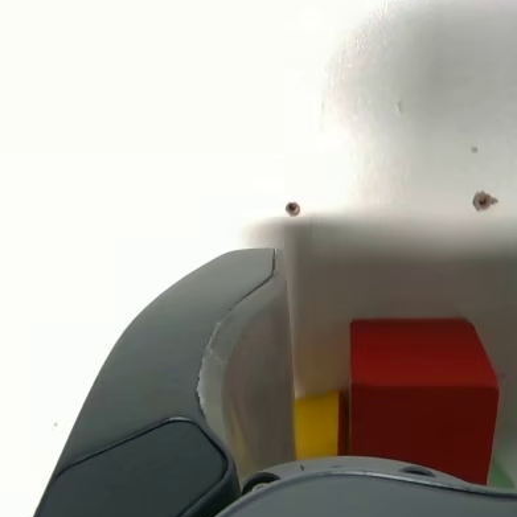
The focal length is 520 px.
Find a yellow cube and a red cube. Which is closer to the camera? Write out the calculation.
Yellow cube: at (316, 422), depth ≈ 18.3 cm
Red cube: at (421, 393), depth ≈ 13.6 cm
Depths: 13.6 < 18.3
Answer: red cube
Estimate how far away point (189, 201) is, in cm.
16.7
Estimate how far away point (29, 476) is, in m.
0.231
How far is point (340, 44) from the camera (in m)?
0.143
